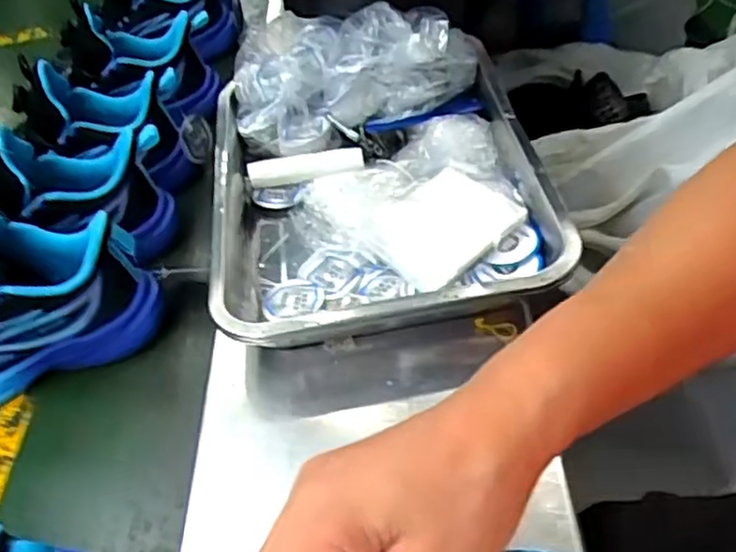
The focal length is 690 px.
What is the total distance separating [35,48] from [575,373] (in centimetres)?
116.5

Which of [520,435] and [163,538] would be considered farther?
[163,538]

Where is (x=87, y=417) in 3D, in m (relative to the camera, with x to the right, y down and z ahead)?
(-0.224, 0.113, 0.544)

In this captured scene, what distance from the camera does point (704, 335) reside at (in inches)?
10.72

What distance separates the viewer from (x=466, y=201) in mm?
551

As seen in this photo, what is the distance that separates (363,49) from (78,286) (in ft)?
1.070

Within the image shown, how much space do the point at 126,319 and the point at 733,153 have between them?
0.438m

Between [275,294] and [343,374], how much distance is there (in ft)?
0.273

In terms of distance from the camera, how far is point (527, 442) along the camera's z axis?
0.739 feet

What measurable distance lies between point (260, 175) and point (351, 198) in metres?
0.092

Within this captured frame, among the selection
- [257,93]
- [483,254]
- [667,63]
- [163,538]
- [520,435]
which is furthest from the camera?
[667,63]

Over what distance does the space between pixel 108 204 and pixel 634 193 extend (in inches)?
26.08

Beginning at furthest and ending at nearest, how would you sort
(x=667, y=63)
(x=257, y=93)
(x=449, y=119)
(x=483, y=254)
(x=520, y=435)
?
(x=667, y=63), (x=257, y=93), (x=449, y=119), (x=483, y=254), (x=520, y=435)

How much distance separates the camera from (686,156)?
0.912m

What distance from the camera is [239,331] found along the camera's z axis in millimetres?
470

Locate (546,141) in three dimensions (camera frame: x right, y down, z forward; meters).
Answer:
(0.253, -0.191, 1.003)

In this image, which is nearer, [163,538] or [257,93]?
[163,538]

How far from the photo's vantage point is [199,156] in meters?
0.734

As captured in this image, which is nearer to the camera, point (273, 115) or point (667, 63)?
point (273, 115)

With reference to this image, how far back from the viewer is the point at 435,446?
0.731 ft

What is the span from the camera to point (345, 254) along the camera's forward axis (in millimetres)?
574

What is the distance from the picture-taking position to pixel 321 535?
8.48 inches

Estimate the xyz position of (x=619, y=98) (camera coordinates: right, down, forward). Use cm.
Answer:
(46.4, -33.0, 131.8)
